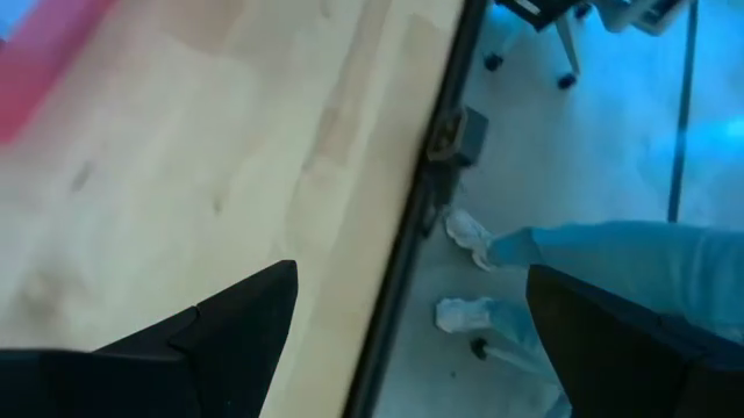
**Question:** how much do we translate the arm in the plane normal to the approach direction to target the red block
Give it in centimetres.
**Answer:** Adjust 21.2 centimetres left and 7.7 centimetres up.

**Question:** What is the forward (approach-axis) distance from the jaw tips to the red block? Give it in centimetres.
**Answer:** Approx. 15.5 centimetres.

